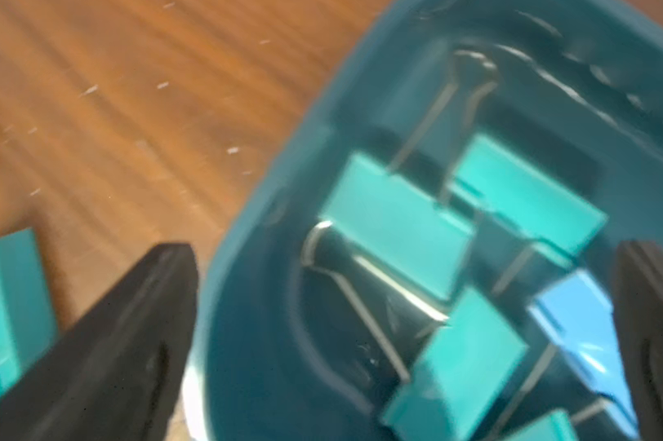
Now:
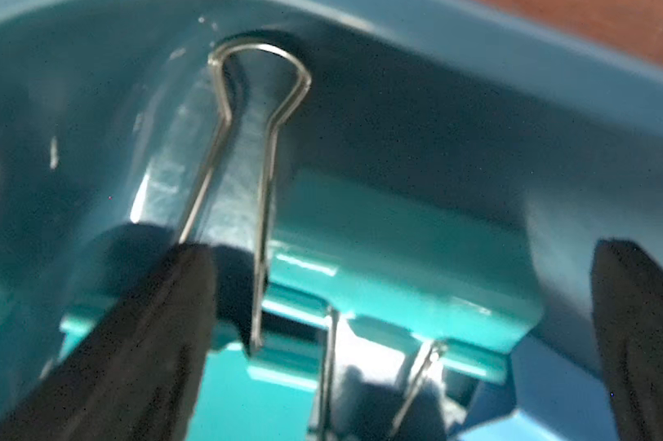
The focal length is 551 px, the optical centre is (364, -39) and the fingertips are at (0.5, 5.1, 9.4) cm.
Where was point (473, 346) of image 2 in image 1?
[554, 246]
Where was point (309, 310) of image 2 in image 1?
[473, 197]
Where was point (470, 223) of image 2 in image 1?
[563, 190]
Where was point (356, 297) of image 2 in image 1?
[497, 200]
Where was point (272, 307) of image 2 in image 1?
[454, 189]
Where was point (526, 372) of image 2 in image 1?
[579, 273]
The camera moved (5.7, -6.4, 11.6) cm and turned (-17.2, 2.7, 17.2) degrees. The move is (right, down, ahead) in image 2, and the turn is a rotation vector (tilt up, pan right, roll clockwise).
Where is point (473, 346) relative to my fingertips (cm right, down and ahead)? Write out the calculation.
Match in image 1: (554, 246)
Lens distortion: small
With the camera's turn undone = (554, 246) rotated by (17.2, -2.7, -17.2) degrees = (556, 3)
Shift in y = 3 - 346 = -343 px
Pixels from centre = 3 - (-39) = 42 px
Depth = (focal length * move down - pixels from centre * move ahead) / shift = (551 * (-6.4) - 42 * 11.6) / (-343) = (-3526.4 - 487.2) / (-343) = -4013.6 / (-343) = 11.7 cm
Right of the camera ≈ 2.3 cm
Down from the camera ≈ 7.6 cm
From the fingertips = (right, down, depth) - fingertips = (2.3, 7.6, 11.7) - (0.5, 5.1, 9.4) = (1.8, 2.5, 2.3) cm
Between the fingers? no
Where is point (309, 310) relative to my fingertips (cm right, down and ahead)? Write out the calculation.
Match in image 1: (473, 197)
Lens distortion: small
With the camera's turn undone = (473, 197) rotated by (17.2, -2.7, -17.2) degrees = (476, -15)
Shift in y = -15 - 310 = -325 px
Pixels from centre = -15 - (-39) = 24 px
Depth = (focal length * move down - pixels from centre * move ahead) / shift = (551 * (-6.4) - 24 * 11.6) / (-325) = (-3526.4 - 278.4) / (-325) = -3804.8 / (-325) = 11.7 cm
Right of the camera ≈ -1.2 cm
Down from the camera ≈ 6.9 cm
From the fingertips = (right, down, depth) - fingertips = (-1.2, 6.9, 11.7) - (0.5, 5.1, 9.4) = (-1.7, 1.8, 2.3) cm
Between the fingers? no
